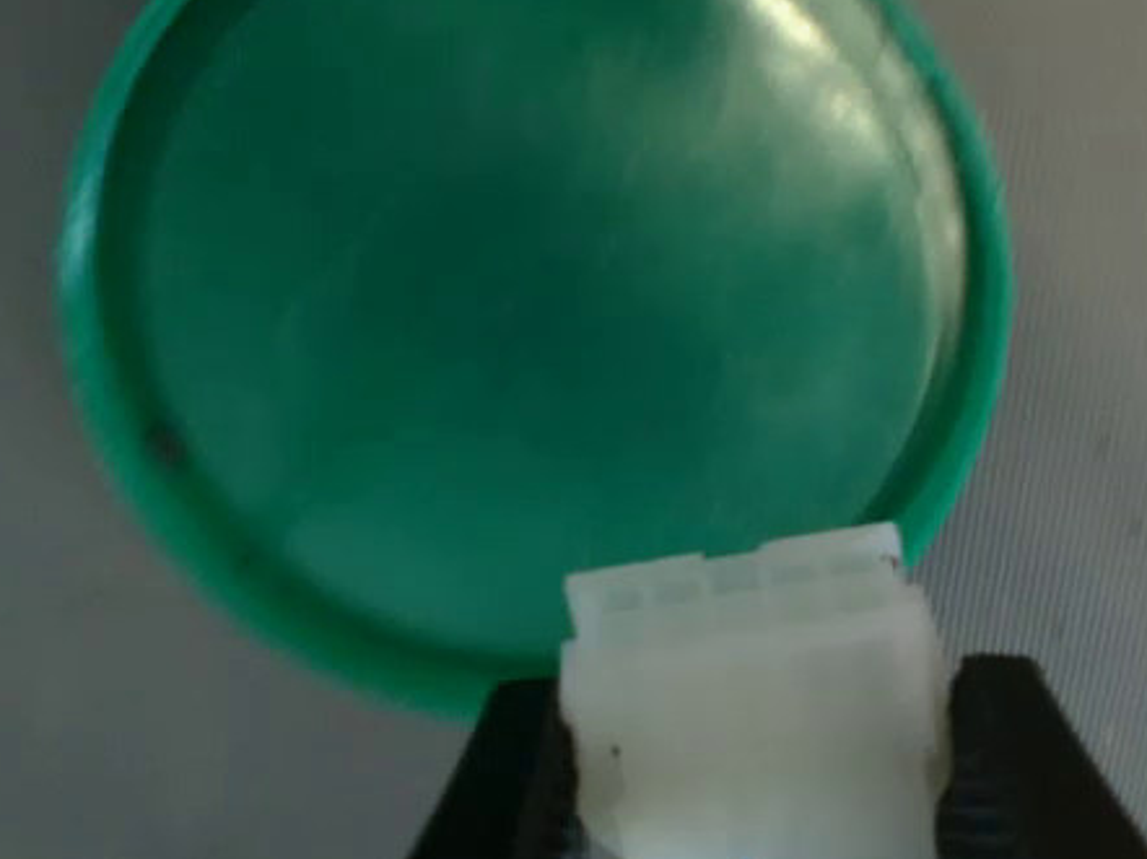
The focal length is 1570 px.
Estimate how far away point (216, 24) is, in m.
0.147
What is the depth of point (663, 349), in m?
0.161
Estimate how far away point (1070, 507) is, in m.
0.169
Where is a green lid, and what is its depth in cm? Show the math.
Position in the image: (533, 255)
Opposite edges: (81, 399), (956, 87)
Size in the image = √((956 − 81)² + (399 − 87)²) = 929 px
Physical size ≈ 9.2 cm
Distance from the camera = focal length × physical size / size in the image = 1570 × 9.2 / 929 = 15.5 cm
